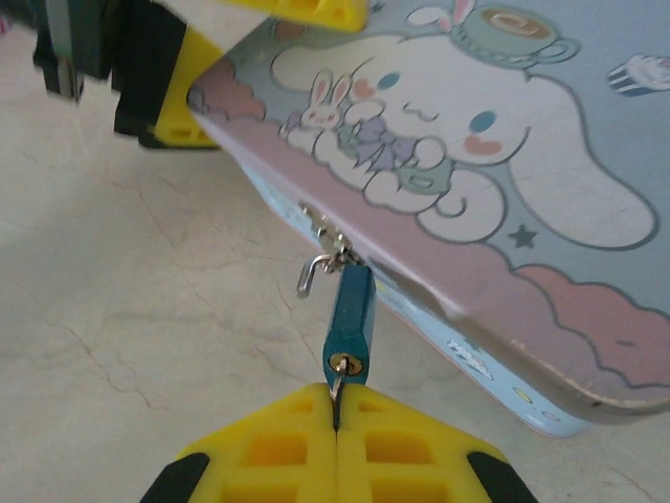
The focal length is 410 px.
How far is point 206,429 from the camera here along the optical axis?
168 mm

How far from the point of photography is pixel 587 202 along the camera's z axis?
9.0cm

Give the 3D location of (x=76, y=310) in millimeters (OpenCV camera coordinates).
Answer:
(-137, 31, 220)

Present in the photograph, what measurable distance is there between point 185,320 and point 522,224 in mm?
159

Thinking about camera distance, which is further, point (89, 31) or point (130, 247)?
point (130, 247)

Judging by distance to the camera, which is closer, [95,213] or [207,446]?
[207,446]

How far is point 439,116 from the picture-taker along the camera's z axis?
0.371ft

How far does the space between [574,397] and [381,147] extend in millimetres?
74

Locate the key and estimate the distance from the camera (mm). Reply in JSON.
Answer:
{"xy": [337, 387], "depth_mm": 88}

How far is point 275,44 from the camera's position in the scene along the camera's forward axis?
0.151 meters

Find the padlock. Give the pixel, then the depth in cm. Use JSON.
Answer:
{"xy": [348, 315], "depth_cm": 10.1}

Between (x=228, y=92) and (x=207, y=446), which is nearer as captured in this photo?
(x=207, y=446)

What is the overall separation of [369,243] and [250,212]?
12.9 cm

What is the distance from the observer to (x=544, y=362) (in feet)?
0.255

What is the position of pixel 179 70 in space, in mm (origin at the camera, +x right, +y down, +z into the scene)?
(-67, -81, 182)

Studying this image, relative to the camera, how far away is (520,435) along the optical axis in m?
0.137

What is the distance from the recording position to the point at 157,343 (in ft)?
0.641

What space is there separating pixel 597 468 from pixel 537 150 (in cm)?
10.1

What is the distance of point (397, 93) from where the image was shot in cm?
12.2
